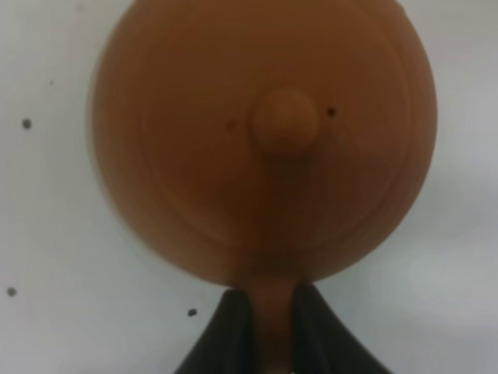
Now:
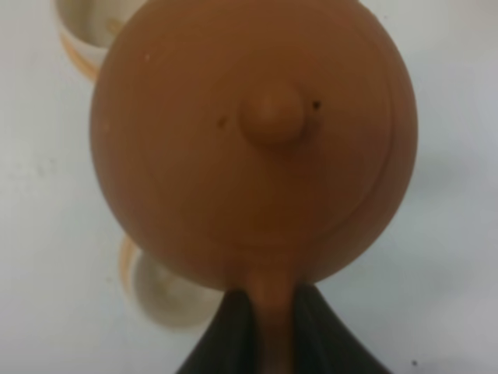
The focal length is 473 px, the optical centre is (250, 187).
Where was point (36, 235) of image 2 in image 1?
out of view
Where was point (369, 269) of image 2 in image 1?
out of view
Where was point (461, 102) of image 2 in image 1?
out of view
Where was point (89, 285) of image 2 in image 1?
out of view
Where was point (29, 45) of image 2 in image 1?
out of view
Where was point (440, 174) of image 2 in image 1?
out of view
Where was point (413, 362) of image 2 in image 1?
out of view
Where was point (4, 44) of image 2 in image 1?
out of view
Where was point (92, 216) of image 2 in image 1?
out of view
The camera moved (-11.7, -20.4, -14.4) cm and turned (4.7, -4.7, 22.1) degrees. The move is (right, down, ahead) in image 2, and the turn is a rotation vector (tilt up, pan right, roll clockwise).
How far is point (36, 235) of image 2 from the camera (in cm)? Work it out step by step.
Same point in image 1: out of view, so can't triangulate
Depth by eye ≈ 28.1 cm
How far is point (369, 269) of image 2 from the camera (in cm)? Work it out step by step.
Same point in image 1: out of view, so can't triangulate
Depth by eye ≈ 30.5 cm
